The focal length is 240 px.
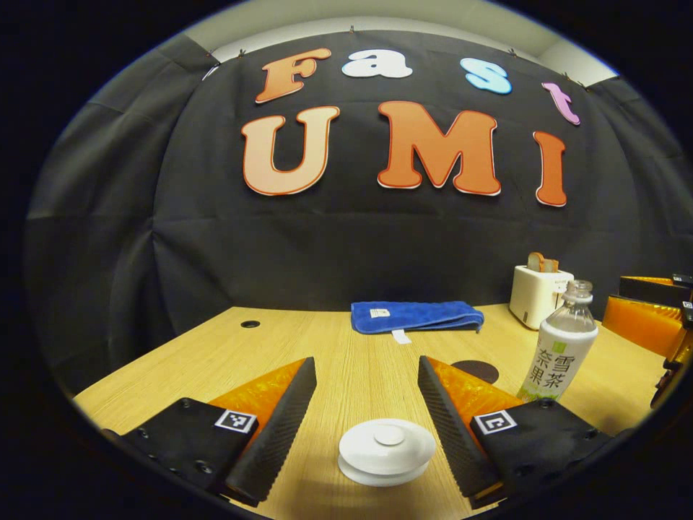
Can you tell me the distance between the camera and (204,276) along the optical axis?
2.234ft

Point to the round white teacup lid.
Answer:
(387,449)

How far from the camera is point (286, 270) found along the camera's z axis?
69.2cm

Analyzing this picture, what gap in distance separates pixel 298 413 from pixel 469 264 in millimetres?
643

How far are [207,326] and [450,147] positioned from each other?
904mm

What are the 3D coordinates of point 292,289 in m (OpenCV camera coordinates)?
(-0.170, 0.103, 0.707)

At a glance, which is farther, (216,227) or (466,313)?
(216,227)

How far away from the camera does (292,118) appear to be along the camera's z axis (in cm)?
58.8

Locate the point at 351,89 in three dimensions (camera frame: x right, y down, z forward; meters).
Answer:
(-0.002, -0.614, 0.545)

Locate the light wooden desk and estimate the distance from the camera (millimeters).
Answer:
[367, 361], 411 millimeters

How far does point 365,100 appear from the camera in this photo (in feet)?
1.806

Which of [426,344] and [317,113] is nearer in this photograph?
[426,344]

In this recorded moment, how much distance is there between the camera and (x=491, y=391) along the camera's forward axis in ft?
0.269

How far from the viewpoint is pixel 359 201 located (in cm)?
62.6

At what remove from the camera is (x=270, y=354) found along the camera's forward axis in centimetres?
43.0

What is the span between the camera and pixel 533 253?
47.4 centimetres

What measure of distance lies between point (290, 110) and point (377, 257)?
23.99 inches

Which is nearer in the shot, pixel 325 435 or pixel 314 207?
pixel 325 435

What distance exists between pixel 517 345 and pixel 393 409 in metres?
0.323
